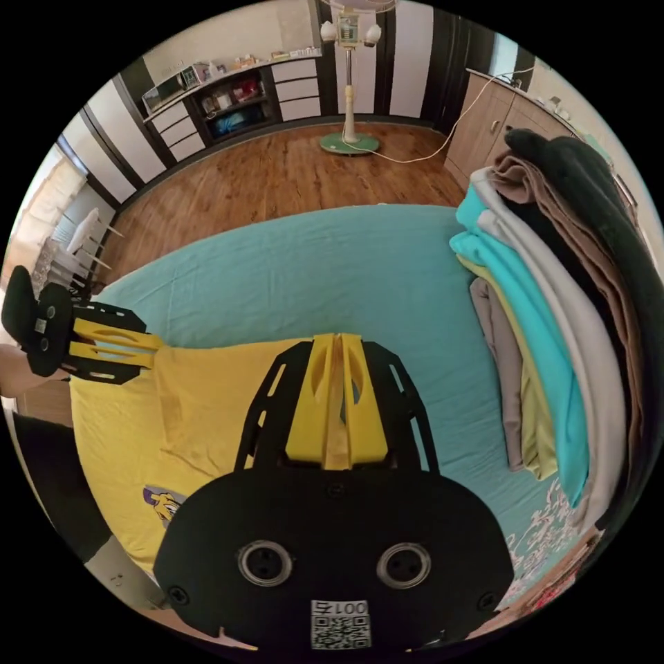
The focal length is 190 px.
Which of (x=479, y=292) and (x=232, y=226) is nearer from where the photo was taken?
(x=479, y=292)

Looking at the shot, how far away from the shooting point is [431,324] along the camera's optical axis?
213 mm

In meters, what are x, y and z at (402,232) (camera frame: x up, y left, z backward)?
(0.151, -0.099, -0.240)

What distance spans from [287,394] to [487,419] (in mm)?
256

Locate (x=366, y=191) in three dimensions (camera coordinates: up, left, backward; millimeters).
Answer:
(961, -223, -1046)

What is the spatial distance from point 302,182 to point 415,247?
4.294 ft

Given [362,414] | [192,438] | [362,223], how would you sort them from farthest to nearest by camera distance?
1. [362,223]
2. [192,438]
3. [362,414]

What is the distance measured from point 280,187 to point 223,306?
1.330 meters

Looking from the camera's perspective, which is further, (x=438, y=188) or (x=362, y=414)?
(x=438, y=188)

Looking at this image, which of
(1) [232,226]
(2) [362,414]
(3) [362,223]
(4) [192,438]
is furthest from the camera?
(1) [232,226]

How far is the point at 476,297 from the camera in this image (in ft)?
0.697

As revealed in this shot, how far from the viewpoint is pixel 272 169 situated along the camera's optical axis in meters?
1.131

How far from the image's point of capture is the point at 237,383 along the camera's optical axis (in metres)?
0.202

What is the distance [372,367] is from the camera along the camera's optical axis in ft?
0.302

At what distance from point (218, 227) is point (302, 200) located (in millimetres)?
581

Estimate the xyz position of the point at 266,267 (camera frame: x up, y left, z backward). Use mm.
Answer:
(94, 85, -234)

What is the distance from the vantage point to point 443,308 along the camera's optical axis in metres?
0.216

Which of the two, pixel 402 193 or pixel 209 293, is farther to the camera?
pixel 402 193

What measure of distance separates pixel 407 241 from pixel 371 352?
0.212 metres

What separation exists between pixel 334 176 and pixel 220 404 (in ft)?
4.958

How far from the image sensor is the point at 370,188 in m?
1.054

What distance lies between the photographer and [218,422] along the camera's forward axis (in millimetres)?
194

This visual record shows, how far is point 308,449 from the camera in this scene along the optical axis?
0.199ft
